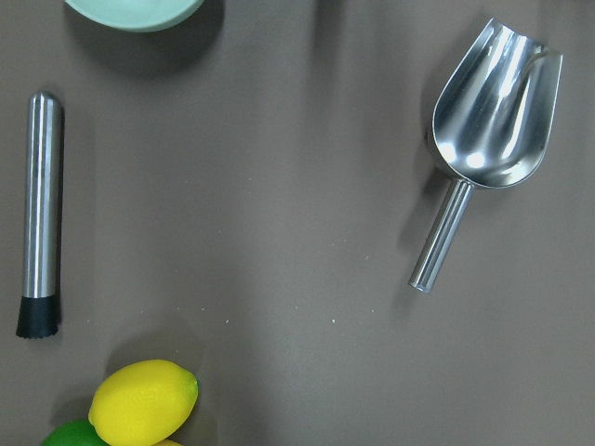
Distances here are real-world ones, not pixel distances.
straight-line distance pixel (208, 124) to pixel (312, 69) - 10.2 centimeters
pixel (560, 266) distance from pixel (398, 420) - 20.8 centimeters
range to pixel (380, 392) - 40.4 centimeters
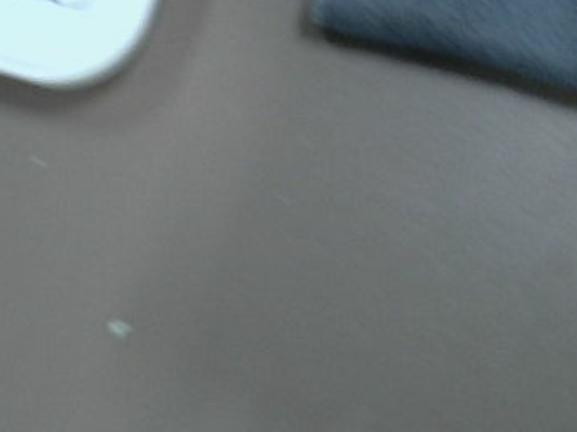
straight-line distance pixel (98, 245) to pixel (122, 223) - 1.1 centimeters
pixel (429, 411) distance from pixel (499, 218) - 6.6 centimeters
range to pixel (499, 218) - 25.2 centimeters
